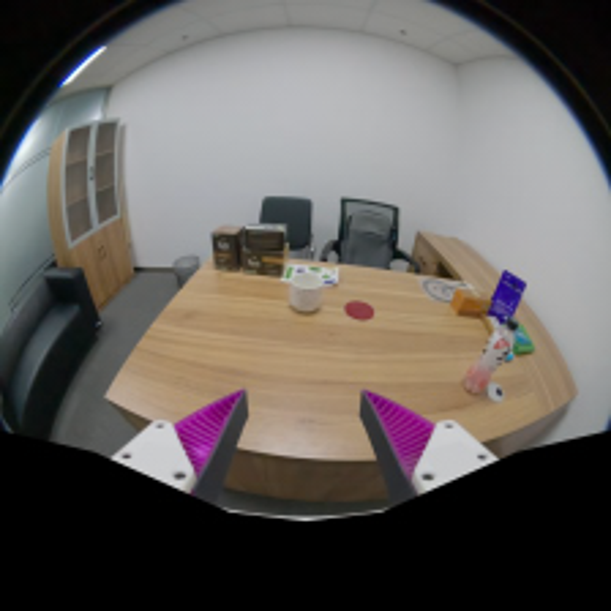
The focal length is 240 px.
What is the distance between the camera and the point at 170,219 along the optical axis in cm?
192.1

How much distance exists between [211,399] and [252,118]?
6.396 feet

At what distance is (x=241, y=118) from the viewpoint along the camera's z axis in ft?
4.634

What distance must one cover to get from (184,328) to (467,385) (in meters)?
0.737

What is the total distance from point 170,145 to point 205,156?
1.391ft

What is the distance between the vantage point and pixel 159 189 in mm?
1744

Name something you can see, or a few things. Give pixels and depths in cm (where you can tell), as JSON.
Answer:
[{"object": "large oval wooden table", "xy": [260, 355], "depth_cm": 53.0}, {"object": "wooden cabinet", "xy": [99, 205]}, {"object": "small white cup", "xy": [306, 295], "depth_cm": 62.3}, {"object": "dark chair", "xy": [42, 355]}]

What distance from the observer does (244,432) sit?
1.228ft

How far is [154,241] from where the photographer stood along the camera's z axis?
2.048 meters

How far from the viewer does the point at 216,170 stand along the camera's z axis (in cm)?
167.3

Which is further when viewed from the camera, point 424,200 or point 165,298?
point 165,298

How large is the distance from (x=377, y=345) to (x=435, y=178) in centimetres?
177.7

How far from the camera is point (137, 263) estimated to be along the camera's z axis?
2195 millimetres

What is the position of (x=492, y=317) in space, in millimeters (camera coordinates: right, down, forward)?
(674, 47, 663)

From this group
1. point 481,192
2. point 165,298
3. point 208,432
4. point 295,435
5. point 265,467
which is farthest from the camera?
point 165,298

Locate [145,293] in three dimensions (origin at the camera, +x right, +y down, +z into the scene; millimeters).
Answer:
(-1510, -109, 1883)

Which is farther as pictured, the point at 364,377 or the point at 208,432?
the point at 364,377

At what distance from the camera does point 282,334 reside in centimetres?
59.3
